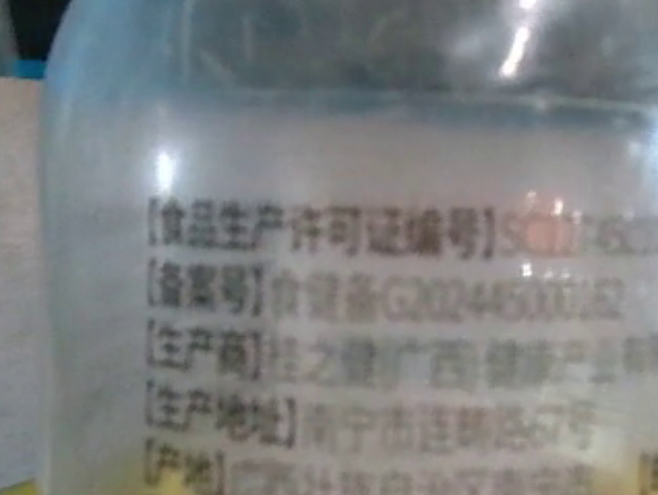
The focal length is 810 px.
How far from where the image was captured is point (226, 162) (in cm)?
5.1

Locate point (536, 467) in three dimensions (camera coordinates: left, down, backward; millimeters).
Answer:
(-13, 13, -49)

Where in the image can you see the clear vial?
(392, 230)

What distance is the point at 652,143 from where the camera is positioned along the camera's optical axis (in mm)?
53

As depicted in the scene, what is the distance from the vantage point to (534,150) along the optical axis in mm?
50

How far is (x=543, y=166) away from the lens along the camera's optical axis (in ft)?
0.165

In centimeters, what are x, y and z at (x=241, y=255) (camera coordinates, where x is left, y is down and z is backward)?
(0.5, 0.0, -5.0)

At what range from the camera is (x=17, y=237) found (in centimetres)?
49.7

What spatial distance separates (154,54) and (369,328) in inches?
0.93

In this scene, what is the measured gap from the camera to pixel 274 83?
51 mm

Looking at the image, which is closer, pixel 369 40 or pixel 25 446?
pixel 369 40

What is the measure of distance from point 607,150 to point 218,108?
25 mm

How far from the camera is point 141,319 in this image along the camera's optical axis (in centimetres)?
5.3

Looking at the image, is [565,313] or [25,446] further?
[25,446]

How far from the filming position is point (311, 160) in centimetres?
5.0
